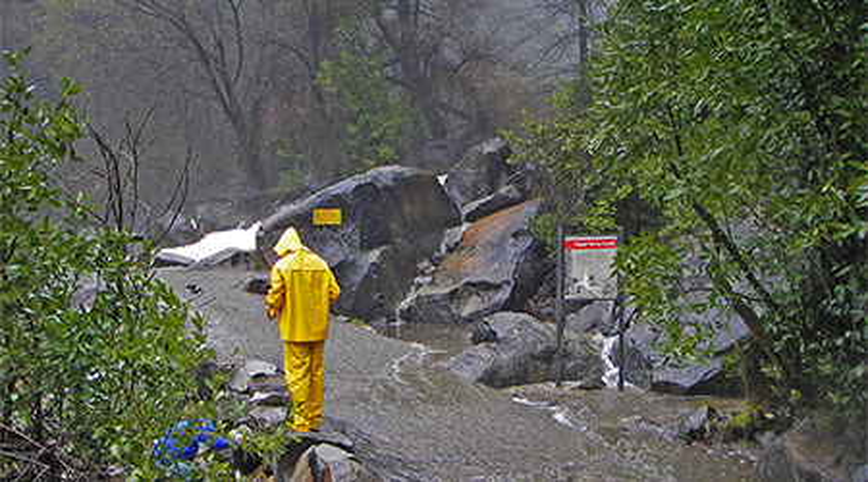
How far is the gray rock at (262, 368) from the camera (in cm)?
916.0
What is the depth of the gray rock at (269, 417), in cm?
633.6
